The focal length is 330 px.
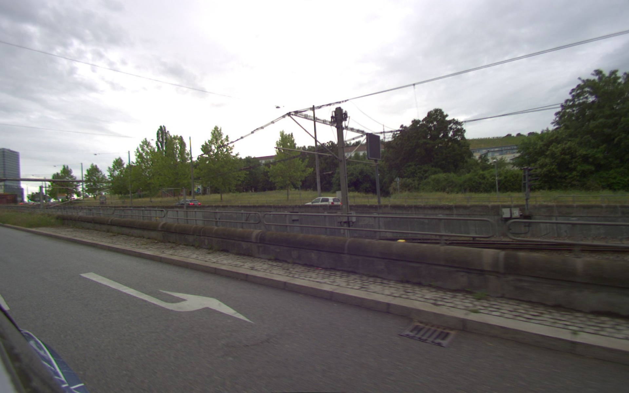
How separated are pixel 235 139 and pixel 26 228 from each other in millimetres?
12121

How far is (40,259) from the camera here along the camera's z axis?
333 inches

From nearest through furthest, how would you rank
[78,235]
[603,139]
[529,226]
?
1. [78,235]
2. [529,226]
3. [603,139]

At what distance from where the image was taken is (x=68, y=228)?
52.9 feet

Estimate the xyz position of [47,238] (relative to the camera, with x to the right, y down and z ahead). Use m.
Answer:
(-10.66, 1.71, 13.30)

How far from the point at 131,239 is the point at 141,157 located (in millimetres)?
66493

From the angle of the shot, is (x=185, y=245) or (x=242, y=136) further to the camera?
(x=242, y=136)

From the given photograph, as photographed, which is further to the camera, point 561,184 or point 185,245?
point 561,184

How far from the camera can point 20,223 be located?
19.9m

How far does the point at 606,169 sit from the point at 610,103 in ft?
23.0

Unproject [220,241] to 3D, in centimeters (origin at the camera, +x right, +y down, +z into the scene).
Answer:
(-228, 115, 839)

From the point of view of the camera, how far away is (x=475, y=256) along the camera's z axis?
12.6m

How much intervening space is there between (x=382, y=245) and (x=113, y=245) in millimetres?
12782

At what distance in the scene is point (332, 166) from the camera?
68482 mm

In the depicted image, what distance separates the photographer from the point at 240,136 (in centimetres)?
1625

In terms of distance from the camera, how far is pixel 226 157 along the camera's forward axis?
5634 cm

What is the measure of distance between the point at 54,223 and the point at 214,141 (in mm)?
37456

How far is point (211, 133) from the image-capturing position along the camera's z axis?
5482cm

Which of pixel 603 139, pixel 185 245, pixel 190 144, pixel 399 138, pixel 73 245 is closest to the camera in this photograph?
pixel 185 245

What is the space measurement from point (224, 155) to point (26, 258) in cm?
4633

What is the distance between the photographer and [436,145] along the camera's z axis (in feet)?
152

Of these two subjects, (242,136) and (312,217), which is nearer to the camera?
(242,136)

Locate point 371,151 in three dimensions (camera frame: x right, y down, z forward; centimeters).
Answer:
(607, -419, 3192)
